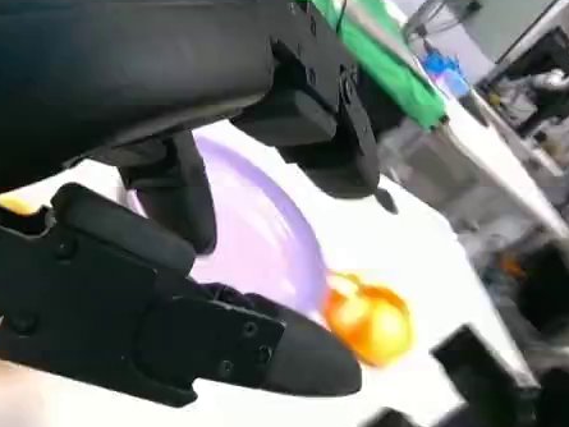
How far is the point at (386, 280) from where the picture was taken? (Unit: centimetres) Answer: About 59.6 cm.
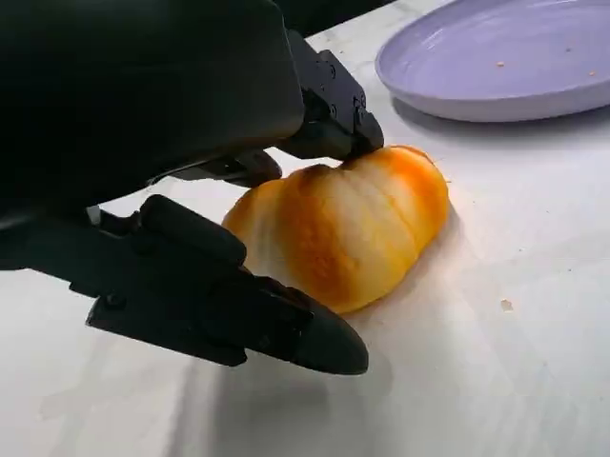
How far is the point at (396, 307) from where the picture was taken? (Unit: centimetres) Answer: About 15.3 cm.
